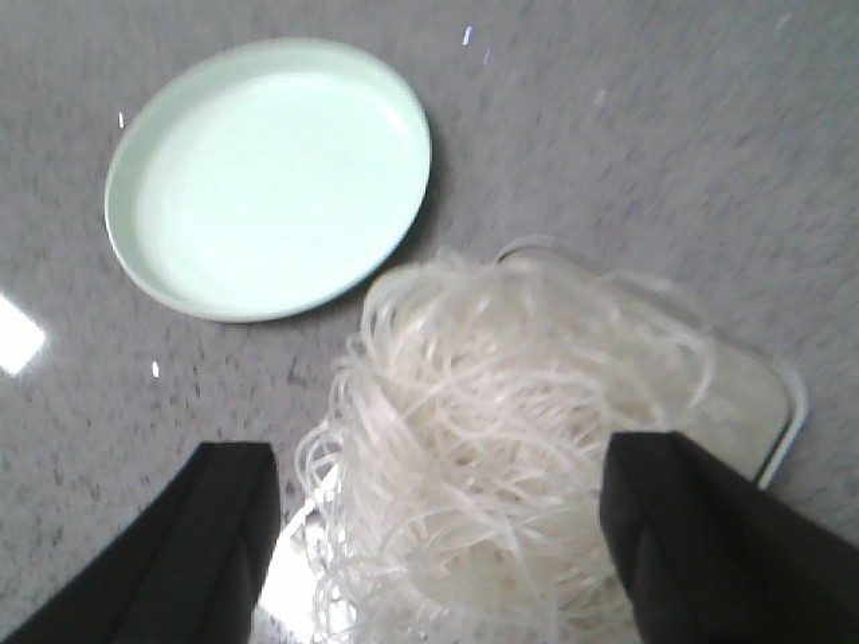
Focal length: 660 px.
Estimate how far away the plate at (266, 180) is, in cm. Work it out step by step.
Real span ≈ 18.3 cm
Opposite edges: (114, 251), (421, 109)
Span in the image = sqrt((421 - 114)^2 + (251 - 109)^2) = 338 px
Depth = focal length * real span / span in the image = 660 * 18.3 / 338 = 35.7 cm
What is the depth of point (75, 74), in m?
0.441
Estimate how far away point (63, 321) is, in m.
0.368
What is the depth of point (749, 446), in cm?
26.2
